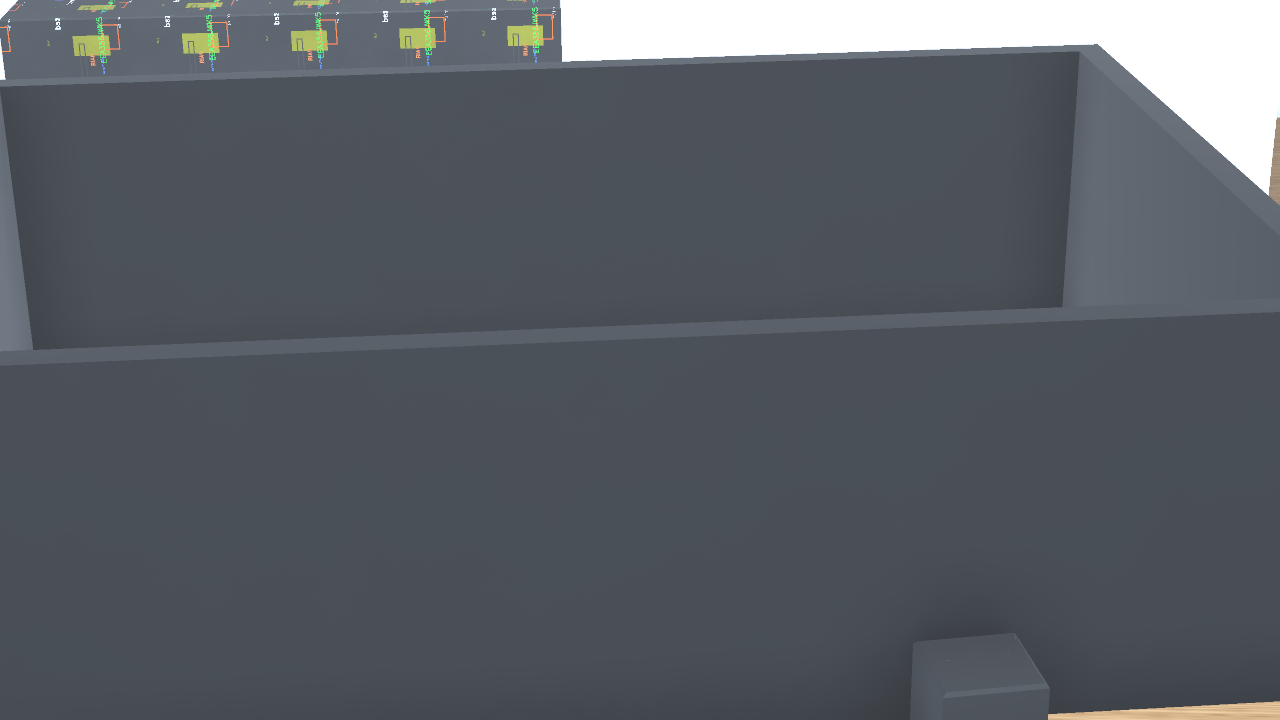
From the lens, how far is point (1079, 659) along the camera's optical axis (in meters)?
0.863

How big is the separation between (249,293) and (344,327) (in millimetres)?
55

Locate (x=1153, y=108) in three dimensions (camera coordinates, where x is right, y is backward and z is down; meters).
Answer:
(0.252, -1.066, -0.124)

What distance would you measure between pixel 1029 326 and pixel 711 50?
0.686 m

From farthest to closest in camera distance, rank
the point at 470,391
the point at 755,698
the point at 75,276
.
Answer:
the point at 75,276 > the point at 755,698 > the point at 470,391

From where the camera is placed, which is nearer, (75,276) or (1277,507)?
(1277,507)

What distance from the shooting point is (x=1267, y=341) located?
0.816m

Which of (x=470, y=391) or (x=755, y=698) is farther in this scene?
(x=755, y=698)

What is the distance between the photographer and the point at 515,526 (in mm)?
819

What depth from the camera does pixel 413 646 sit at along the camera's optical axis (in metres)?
0.835

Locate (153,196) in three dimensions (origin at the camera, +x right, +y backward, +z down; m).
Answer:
(-0.260, -1.157, -0.087)

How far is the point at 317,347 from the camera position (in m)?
0.790

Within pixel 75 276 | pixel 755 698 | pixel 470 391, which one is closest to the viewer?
pixel 470 391

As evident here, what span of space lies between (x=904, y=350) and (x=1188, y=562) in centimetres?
15.0

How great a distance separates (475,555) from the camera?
822 millimetres

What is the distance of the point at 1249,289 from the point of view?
928mm

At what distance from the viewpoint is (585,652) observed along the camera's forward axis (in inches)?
33.17

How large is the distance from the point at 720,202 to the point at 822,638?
1.278 feet

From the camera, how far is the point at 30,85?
112.9 centimetres

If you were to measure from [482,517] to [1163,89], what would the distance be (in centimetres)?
78.9

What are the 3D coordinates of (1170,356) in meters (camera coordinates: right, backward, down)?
(0.199, -0.815, -0.001)

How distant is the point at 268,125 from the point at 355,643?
1.317ft
